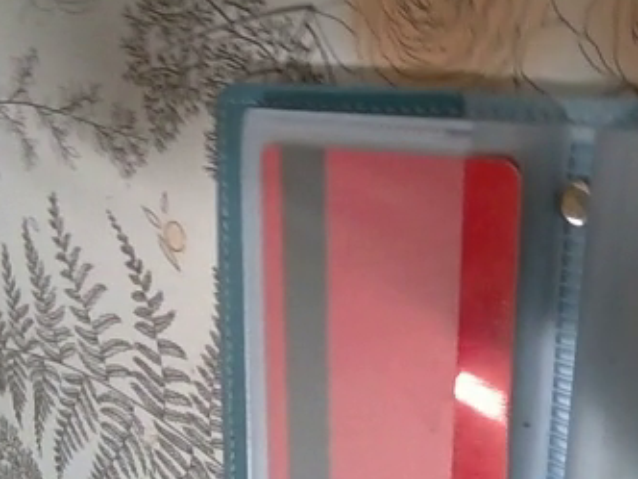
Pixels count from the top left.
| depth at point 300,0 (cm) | 14.6 |
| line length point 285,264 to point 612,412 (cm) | 6.4 |
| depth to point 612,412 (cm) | 10.1 |
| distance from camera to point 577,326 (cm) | 10.3 |
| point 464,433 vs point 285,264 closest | point 464,433 |
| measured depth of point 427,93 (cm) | 12.7 |
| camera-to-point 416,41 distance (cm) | 12.9 |
